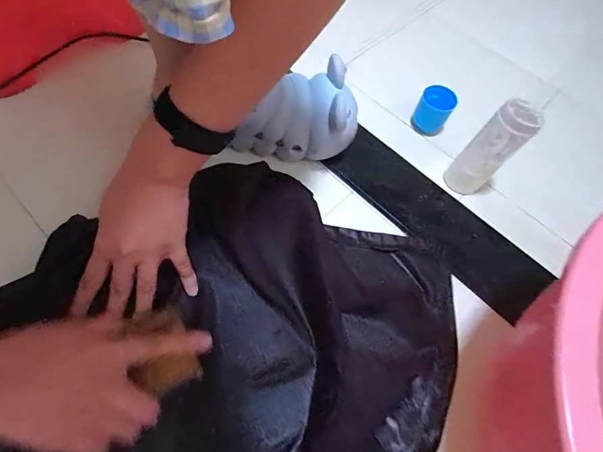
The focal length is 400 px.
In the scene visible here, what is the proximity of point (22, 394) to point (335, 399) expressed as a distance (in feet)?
0.832

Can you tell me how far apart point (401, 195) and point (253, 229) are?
0.623 feet

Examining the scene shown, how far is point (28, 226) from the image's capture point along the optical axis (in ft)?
1.342

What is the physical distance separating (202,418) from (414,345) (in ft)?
0.702

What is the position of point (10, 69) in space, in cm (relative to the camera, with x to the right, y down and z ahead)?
(-37.5, -20.1, 46.6)

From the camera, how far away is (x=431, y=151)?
25.08 inches

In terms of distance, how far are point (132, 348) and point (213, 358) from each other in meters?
0.084

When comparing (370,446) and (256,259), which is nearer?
(370,446)

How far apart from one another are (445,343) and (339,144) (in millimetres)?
235

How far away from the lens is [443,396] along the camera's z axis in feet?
1.312

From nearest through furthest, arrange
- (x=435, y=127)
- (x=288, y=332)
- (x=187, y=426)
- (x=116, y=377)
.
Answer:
1. (x=116, y=377)
2. (x=187, y=426)
3. (x=288, y=332)
4. (x=435, y=127)

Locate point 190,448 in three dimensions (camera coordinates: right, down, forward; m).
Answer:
(-0.096, 0.190, 0.354)

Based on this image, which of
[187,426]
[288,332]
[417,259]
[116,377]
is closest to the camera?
[116,377]

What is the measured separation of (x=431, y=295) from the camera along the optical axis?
0.444 m

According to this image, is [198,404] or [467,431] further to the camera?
[467,431]

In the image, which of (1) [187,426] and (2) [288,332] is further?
(2) [288,332]

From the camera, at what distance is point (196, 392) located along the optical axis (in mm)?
372

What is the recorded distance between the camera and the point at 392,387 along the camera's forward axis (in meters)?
0.398

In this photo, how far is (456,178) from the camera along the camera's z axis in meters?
0.613

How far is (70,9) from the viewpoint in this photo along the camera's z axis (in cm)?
44.4

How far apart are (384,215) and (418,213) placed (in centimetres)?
4.1

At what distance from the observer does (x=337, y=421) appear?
0.376 meters

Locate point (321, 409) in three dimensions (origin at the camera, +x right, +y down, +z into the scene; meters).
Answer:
(0.017, 0.165, 0.379)
